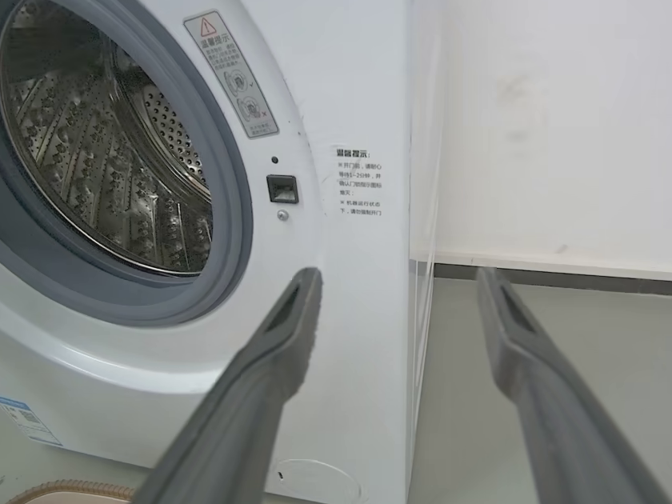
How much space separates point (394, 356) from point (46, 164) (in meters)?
0.55

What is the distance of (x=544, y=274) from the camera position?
0.89 m

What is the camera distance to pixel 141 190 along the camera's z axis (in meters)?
0.74

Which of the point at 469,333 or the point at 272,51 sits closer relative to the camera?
the point at 272,51

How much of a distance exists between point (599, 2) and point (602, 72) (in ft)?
0.38

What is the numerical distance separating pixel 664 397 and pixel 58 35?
1074 mm

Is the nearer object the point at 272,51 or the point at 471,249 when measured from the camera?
the point at 272,51

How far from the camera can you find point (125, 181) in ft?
2.37

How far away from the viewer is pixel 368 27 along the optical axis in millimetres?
216

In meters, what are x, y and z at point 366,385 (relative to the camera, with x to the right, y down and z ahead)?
(0.028, 0.127, 0.376)

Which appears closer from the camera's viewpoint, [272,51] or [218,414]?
[218,414]

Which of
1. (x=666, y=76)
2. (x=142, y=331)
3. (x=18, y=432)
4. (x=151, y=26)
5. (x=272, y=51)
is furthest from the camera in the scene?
(x=18, y=432)

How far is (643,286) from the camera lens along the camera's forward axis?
821mm

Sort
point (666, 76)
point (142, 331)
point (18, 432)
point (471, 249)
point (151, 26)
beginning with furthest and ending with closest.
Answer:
point (471, 249), point (18, 432), point (666, 76), point (142, 331), point (151, 26)

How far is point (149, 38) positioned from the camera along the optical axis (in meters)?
0.28

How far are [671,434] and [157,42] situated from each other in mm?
832

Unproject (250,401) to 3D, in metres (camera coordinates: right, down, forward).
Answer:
(-0.015, 0.027, 0.073)

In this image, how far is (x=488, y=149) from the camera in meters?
0.79

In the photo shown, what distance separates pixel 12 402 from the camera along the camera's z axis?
0.61m

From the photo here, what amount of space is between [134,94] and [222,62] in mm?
588

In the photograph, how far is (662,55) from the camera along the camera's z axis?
0.60 meters

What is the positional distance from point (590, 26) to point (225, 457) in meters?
0.83

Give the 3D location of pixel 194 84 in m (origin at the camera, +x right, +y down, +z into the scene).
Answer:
(-0.098, -0.116, 0.288)
